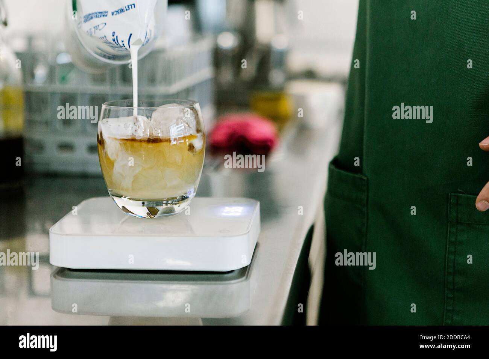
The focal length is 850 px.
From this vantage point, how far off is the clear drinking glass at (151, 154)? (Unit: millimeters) 655 mm.
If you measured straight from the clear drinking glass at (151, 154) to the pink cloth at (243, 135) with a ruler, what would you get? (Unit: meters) 0.535 m.
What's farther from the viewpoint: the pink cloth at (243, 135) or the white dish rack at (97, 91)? The pink cloth.
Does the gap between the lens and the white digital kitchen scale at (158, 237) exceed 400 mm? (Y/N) Y.
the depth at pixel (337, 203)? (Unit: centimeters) 82.3 cm.
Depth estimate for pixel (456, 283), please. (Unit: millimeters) 742 mm.
